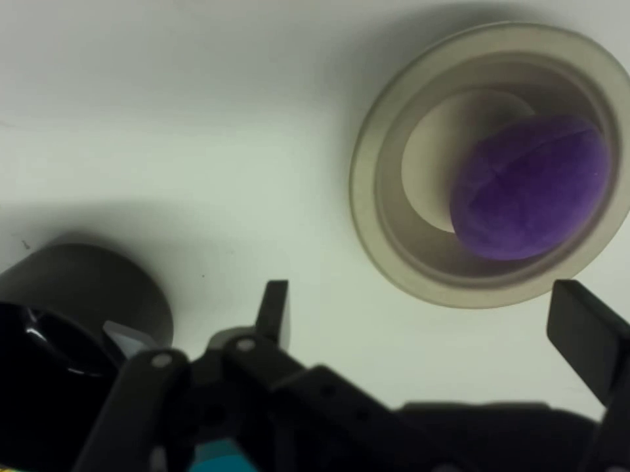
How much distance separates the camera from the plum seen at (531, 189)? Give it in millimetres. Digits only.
214
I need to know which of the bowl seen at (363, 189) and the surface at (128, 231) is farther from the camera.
surface at (128, 231)
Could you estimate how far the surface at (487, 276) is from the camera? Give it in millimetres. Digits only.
280
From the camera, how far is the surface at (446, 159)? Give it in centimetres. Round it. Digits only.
28
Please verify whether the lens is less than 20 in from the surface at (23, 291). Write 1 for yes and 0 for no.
1
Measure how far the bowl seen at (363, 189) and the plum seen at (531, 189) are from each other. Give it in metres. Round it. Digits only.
0.08
